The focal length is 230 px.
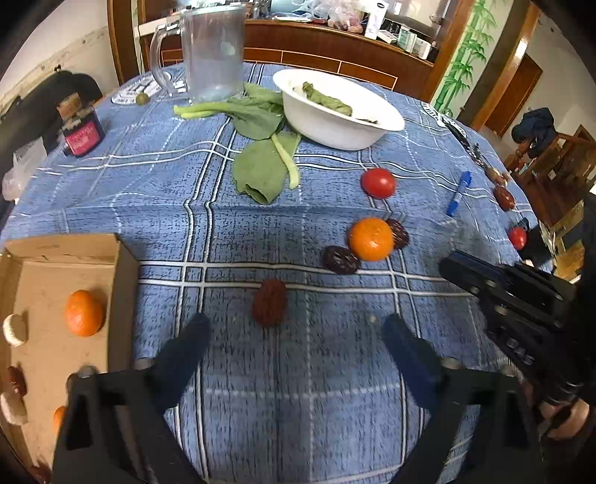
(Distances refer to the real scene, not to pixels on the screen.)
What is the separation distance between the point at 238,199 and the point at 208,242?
4.0 cm

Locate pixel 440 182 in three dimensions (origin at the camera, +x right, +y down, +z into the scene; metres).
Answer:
(0.182, -0.086, 0.241)

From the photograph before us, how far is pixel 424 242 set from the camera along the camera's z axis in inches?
7.52

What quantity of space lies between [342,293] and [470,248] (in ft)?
0.55

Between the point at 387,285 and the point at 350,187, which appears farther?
the point at 350,187

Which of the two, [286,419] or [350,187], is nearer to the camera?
[286,419]

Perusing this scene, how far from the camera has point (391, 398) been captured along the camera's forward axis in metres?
0.12

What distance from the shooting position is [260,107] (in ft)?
0.76

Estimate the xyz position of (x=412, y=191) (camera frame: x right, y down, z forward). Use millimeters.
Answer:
(124, -64, 219)

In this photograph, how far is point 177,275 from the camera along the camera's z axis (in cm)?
14.6

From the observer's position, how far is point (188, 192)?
16.8 centimetres

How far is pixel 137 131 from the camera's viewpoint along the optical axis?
0.713 feet

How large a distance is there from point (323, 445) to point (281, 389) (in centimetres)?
5.0

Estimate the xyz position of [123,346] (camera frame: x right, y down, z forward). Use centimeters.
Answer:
(-11.0, 6.1, 10.5)

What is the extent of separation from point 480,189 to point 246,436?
15.99 inches

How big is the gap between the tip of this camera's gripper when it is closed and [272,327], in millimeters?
23

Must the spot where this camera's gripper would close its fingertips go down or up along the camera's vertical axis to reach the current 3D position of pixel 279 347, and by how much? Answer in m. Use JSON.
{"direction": "down", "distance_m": 0.026}

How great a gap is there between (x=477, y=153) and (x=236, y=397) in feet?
1.76

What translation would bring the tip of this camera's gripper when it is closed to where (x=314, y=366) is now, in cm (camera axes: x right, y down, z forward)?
(1.1, 3.8, 0.1)

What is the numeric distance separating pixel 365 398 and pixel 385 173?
18.7cm

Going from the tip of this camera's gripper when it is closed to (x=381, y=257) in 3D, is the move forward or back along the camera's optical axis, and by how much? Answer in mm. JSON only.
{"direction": "forward", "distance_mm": 28}

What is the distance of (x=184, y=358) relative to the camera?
0.07 meters

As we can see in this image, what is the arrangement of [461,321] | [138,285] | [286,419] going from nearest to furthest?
[286,419], [138,285], [461,321]

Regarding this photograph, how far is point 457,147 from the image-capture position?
0.30m

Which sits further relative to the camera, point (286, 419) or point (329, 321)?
point (329, 321)

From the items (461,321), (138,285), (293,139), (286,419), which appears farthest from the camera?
(293,139)

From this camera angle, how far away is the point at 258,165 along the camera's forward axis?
0.659 ft
